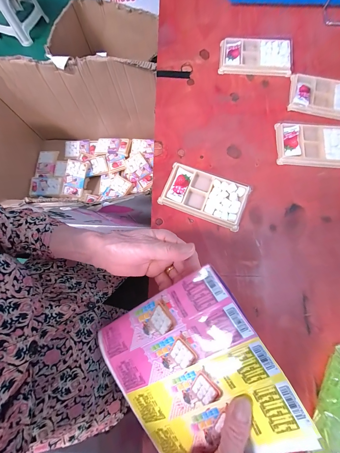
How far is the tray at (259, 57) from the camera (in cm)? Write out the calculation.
Opposite edges: (219, 56), (292, 58)
Real span ≈ 14.3 cm
Span in pixels = √((292 - 219)² + (58 - 56)²) = 73 px
Focal length ≈ 190 px
Depth = focal length × real span / span in pixels = 190 × 14.3 / 73 = 37.2 cm
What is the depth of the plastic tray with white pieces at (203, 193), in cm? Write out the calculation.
Opposite edges: (165, 183), (244, 209)
Real span ≈ 13.7 cm
Span in pixels = √((244 - 165)² + (209 - 183)²) = 83 px
Depth = focal length × real span / span in pixels = 190 × 13.7 / 83 = 31.4 cm
